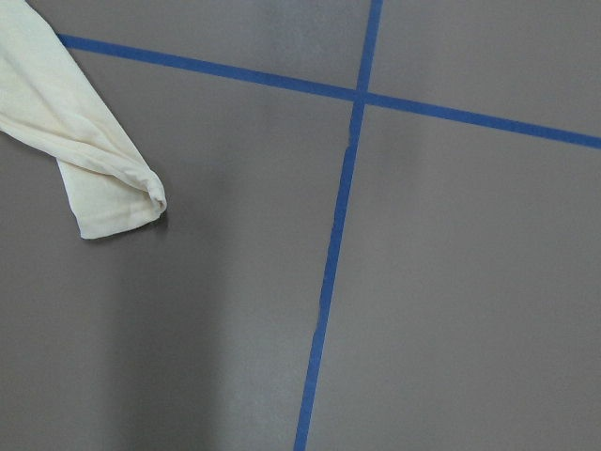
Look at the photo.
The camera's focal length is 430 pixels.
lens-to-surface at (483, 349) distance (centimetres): 38.3
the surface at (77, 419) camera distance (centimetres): 36.3
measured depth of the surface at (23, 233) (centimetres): 35.9
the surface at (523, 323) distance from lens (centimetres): 38.5
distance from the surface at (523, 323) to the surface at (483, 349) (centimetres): 4.3
